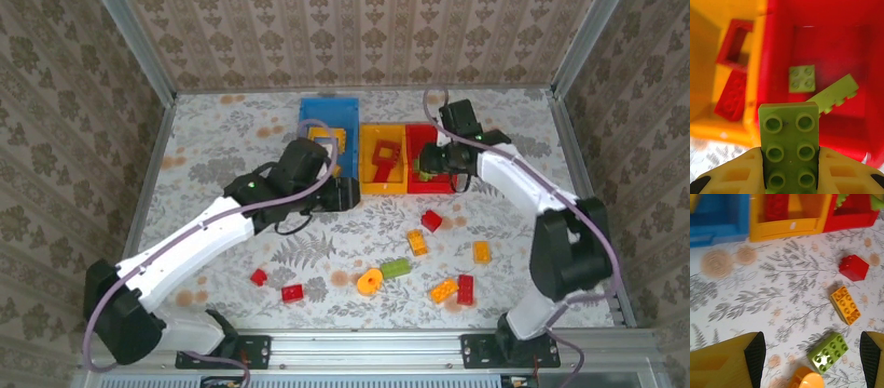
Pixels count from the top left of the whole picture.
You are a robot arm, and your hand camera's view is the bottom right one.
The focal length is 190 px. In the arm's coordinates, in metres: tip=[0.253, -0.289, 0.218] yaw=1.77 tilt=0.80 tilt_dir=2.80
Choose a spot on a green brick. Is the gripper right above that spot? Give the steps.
Green brick: pixel (827, 351)
Spot straight below the gripper: (745, 322)
Error right in the picture ≈ 0.122 m
Error up in the picture ≈ -0.045 m
Picture right, in the arm's axes = (cos(yaw), sin(yaw)) = (cos(1.77), sin(1.77)) = (-0.198, 0.980)
Picture up, in the arm's axes = (-sin(yaw), cos(yaw)) = (-0.980, -0.198)
Move = error right * picture right + error up * picture up = 0.122 * (-0.198, 0.980) + (-0.045) * (-0.980, -0.198) = (0.020, 0.128) m
Target = tip + move = (0.253, -0.289) + (0.020, 0.128) = (0.273, -0.161) m
Distance to move = sqrt(0.020^2 + 0.128^2) = 0.130 m
Lined up (within 0.02 m)? 0.130 >= 0.02, so no
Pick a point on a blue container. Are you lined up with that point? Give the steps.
Blue container: pixel (699, 222)
Spot straight below the gripper: (745, 322)
Error right in the picture ≈ -0.069 m
Error up in the picture ≈ 0.138 m
Picture right, in the arm's axes = (cos(yaw), sin(yaw)) = (cos(1.77), sin(1.77)) = (-0.198, 0.980)
Picture up, in the arm's axes = (-sin(yaw), cos(yaw)) = (-0.980, -0.198)
Move = error right * picture right + error up * picture up = -0.069 * (-0.198, 0.980) + 0.138 * (-0.980, -0.198) = (-0.122, -0.095) m
Target = tip + move = (0.253, -0.289) + (-0.122, -0.095) = (0.131, -0.384) m
Distance to move = sqrt((-0.122)^2 + (-0.095)^2) = 0.155 m
Lined up (within 0.02 m)? 0.155 >= 0.02, so no
